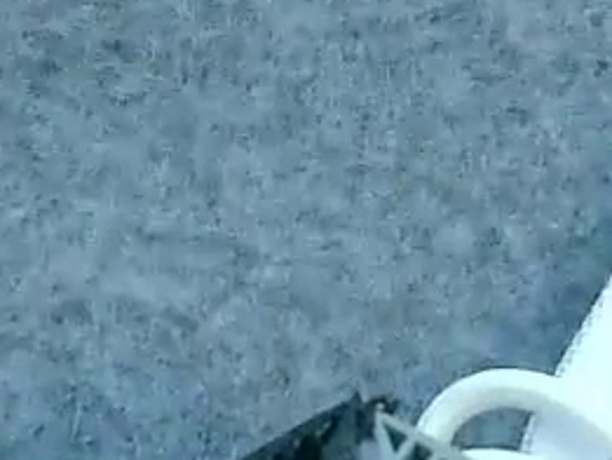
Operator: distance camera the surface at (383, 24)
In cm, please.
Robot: It's roughly 20.9 centimetres from the lens.
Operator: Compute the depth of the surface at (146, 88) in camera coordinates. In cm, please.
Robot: Roughly 21.2 centimetres.
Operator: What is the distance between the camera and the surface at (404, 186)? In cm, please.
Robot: It's 19.1 centimetres away.
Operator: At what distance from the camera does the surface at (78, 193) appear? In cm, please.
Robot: 20.4 centimetres from the camera.
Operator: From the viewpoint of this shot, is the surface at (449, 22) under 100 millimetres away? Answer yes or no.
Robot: No.
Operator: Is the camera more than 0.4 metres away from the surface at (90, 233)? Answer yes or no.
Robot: No.
